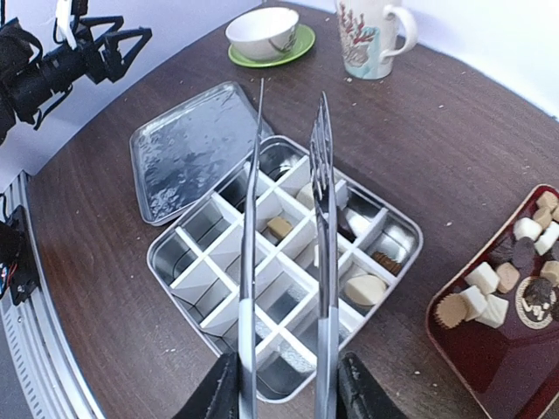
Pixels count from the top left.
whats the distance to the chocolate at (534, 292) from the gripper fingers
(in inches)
10.8 in

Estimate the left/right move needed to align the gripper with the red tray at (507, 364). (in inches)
8.2 in to the right

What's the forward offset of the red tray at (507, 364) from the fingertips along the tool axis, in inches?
2.2 in

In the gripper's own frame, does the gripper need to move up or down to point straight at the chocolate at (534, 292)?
down

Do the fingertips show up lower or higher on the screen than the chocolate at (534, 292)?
lower

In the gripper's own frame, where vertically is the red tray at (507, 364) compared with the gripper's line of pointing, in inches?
5.0 in down

